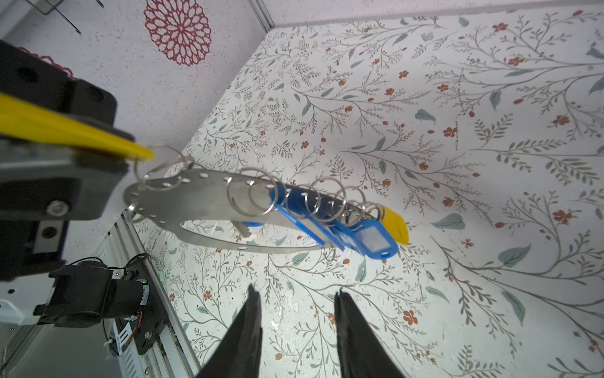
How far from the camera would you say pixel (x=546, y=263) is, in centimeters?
20.7 cm.
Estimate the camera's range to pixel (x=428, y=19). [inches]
16.1 in.
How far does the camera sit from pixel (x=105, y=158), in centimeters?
About 6.6 cm from the camera.
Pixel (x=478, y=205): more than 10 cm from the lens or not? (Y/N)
Y
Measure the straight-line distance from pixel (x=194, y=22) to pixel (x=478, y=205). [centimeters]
It's about 77.4 cm.
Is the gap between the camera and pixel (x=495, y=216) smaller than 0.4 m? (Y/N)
Y
